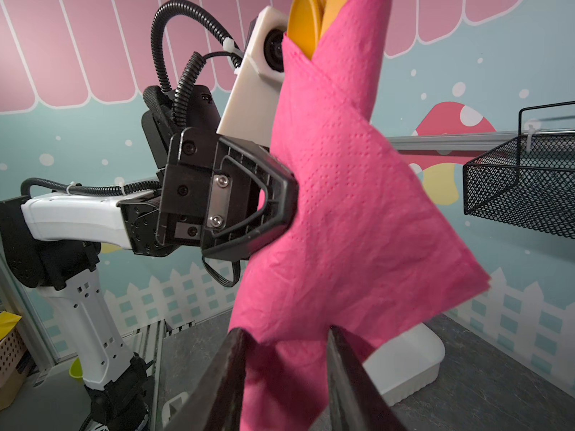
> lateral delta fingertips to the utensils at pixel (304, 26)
right by 9 mm
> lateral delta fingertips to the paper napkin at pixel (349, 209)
right by 21 mm
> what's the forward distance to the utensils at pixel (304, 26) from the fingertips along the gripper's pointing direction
53 mm
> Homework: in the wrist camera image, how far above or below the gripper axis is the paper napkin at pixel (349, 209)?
up by 54 mm
